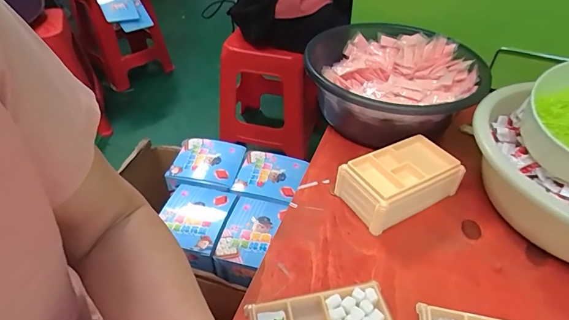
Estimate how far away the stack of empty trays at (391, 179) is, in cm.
45.1
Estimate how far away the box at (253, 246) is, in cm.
76.2
